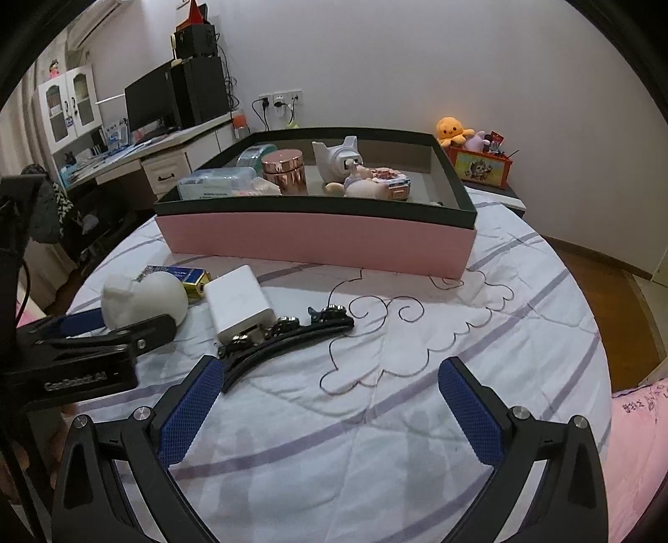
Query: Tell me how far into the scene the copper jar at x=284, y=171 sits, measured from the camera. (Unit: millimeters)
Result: About 231 millimetres from the camera.
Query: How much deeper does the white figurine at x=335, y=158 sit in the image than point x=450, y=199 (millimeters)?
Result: 52 millimetres more distance.
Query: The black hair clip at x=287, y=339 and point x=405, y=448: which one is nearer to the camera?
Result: It looks like point x=405, y=448 is nearer.
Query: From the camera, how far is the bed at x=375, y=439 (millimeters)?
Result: I'd estimate 108 millimetres.
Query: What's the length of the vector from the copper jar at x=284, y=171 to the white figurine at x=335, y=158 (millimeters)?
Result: Somewhere around 59 millimetres.
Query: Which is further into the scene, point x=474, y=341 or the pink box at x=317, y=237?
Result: The pink box at x=317, y=237, by depth.
